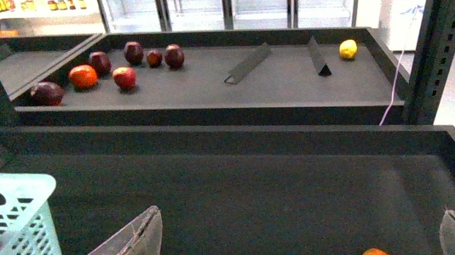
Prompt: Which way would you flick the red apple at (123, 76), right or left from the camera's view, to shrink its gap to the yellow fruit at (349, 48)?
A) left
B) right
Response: B)

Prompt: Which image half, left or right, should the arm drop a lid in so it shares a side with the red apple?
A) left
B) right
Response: A)

